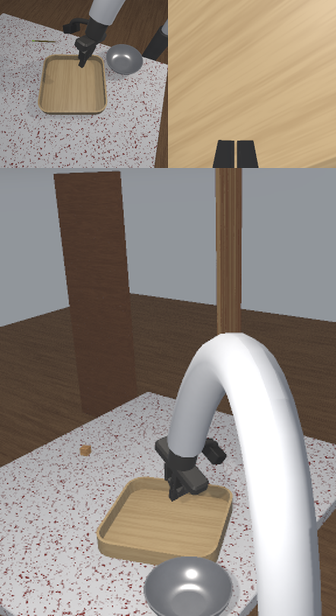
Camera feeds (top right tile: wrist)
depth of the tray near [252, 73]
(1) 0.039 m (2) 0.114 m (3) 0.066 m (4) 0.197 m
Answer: (4)
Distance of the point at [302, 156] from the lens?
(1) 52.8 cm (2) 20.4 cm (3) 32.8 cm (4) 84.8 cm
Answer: (2)
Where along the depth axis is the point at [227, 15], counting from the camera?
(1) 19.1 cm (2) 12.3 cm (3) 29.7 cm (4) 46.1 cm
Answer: (1)
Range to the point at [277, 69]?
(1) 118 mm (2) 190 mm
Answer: (2)
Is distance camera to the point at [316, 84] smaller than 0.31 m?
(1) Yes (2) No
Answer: (1)
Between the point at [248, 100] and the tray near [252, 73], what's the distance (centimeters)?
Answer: 2.0 cm
